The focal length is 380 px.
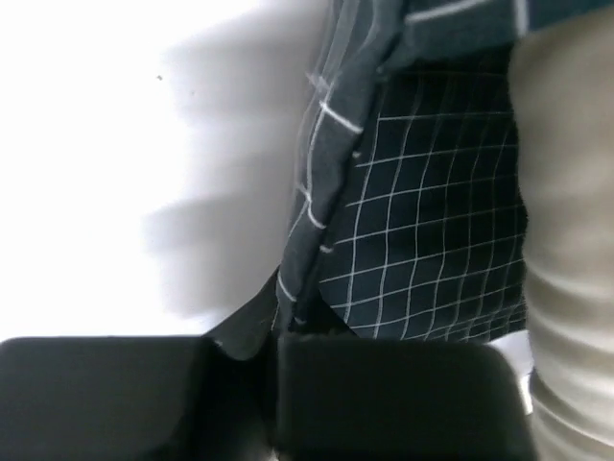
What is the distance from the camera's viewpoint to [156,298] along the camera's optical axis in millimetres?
140

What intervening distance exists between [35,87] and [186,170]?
4.7cm

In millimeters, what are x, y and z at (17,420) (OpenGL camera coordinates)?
(-23, -15, -30)

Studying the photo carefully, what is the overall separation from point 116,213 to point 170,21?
0.207ft

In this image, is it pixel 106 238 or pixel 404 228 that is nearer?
pixel 106 238

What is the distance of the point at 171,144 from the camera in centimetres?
12.5

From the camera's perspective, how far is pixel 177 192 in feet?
0.431

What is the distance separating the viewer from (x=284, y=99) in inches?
5.38

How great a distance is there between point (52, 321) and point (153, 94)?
3.28 inches

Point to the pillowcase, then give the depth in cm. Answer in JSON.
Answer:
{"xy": [422, 221], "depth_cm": 18.9}

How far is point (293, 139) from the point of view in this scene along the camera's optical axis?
0.143m

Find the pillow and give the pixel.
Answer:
(566, 240)

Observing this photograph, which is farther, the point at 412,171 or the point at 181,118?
the point at 412,171

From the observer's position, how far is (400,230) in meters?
0.185

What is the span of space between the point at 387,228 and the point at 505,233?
0.271ft

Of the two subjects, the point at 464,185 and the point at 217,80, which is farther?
the point at 464,185

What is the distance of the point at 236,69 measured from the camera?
0.416 feet

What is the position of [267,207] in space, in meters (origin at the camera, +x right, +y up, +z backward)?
(-0.016, 0.010, -0.147)

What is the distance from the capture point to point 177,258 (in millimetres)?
139
